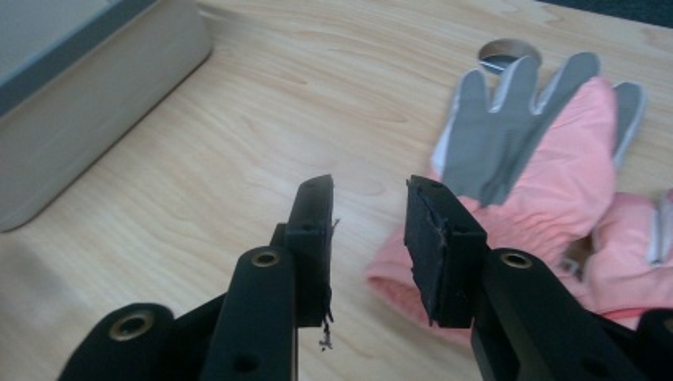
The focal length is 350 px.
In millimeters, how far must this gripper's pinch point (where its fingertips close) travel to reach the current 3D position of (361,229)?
116

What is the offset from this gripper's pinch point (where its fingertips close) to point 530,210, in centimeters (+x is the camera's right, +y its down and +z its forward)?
(9.1, 0.4, 6.4)

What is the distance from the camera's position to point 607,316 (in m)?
0.156

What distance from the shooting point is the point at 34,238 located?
0.257m

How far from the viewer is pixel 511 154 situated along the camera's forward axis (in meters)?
0.198

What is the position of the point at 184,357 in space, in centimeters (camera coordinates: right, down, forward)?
(-2.7, 3.0, 6.1)

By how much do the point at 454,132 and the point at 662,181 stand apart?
0.438 feet

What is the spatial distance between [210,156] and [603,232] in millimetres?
264

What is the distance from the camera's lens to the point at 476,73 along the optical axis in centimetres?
25.8

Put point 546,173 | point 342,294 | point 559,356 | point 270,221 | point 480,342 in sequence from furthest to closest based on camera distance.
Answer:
point 270,221 > point 342,294 > point 546,173 > point 480,342 > point 559,356

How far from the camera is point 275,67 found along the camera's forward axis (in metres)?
0.323

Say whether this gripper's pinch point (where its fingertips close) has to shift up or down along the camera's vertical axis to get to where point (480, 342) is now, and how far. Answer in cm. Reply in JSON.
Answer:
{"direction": "down", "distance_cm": 2.4}

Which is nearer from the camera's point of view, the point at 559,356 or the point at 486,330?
the point at 559,356

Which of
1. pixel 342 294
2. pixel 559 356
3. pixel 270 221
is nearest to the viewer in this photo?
pixel 559 356

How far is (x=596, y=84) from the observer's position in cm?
19.1

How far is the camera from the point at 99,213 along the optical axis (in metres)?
0.261

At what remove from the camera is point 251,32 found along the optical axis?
0.356 m

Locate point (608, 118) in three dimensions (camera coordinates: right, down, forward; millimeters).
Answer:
(146, -38, 183)

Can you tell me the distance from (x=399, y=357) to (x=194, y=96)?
0.275 meters

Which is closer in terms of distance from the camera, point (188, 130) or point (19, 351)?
point (19, 351)

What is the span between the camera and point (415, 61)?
0.994 ft

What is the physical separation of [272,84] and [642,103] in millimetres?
270

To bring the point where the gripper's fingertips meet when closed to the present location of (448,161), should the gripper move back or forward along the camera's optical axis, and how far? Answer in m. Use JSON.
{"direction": "forward", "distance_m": 0.098}

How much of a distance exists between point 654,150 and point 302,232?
0.270 meters

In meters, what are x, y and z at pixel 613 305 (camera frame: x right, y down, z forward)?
(0.126, 0.052, 0.155)

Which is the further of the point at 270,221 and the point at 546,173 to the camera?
the point at 270,221

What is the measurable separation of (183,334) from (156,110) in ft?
0.991
